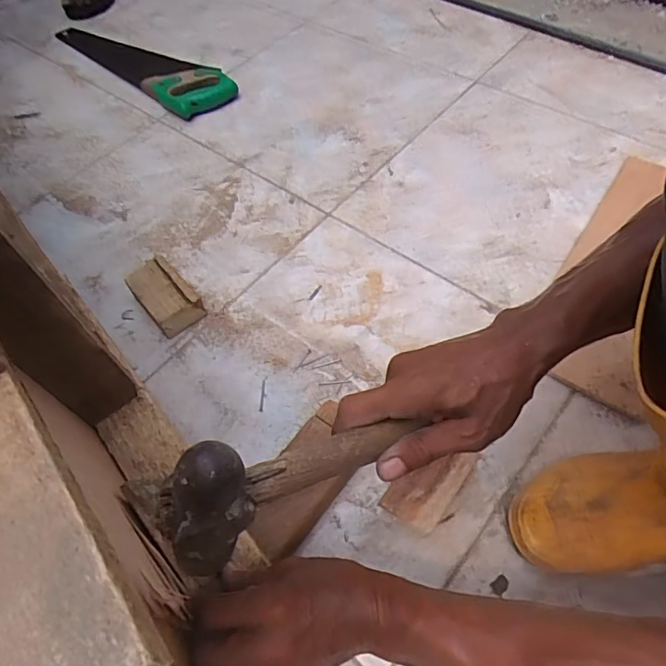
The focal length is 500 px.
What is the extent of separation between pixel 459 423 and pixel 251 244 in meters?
0.490

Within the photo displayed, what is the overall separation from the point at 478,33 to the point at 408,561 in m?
0.925

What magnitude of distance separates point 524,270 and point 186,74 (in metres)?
0.713

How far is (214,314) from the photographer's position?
0.652 m

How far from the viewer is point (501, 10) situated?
0.971 metres

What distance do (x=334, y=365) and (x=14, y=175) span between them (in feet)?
2.215

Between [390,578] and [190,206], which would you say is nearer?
[390,578]

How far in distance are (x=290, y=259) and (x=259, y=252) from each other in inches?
1.89

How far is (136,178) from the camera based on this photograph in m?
0.811

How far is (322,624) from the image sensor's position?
1.023ft

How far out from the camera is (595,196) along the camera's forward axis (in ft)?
2.329

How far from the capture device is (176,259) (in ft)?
2.320

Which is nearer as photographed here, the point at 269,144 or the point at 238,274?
the point at 238,274

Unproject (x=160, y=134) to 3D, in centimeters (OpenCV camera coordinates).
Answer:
(-30.0, -34.4, 86.2)

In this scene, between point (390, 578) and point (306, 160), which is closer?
point (390, 578)

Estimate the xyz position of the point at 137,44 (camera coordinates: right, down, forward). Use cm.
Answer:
(-42.6, -62.9, 108.5)

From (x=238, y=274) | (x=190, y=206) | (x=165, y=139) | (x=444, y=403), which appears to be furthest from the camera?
(x=165, y=139)

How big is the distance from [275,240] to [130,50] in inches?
26.24

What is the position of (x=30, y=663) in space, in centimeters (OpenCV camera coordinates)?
(-5.4, 5.9, 8.8)

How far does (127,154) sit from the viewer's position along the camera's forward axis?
854mm

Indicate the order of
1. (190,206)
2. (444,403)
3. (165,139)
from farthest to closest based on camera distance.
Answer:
(165,139) > (190,206) > (444,403)

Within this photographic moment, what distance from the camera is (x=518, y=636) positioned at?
284 mm

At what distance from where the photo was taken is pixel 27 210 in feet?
2.636
